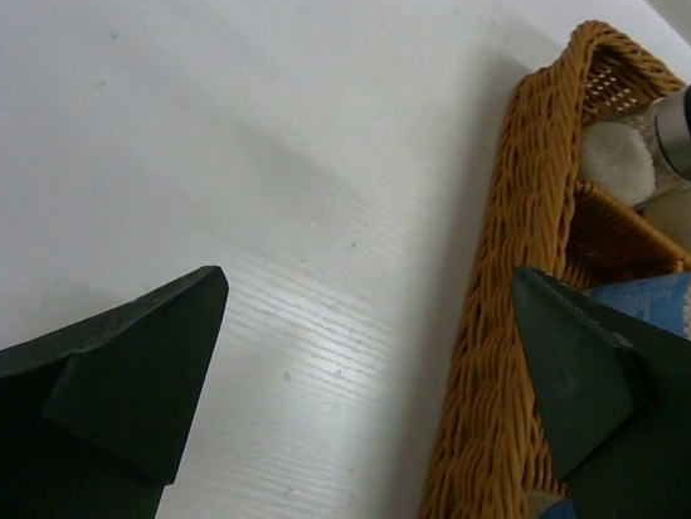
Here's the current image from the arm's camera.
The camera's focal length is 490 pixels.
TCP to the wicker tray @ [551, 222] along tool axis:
64 millimetres.
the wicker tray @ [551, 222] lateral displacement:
84 millimetres to the right.
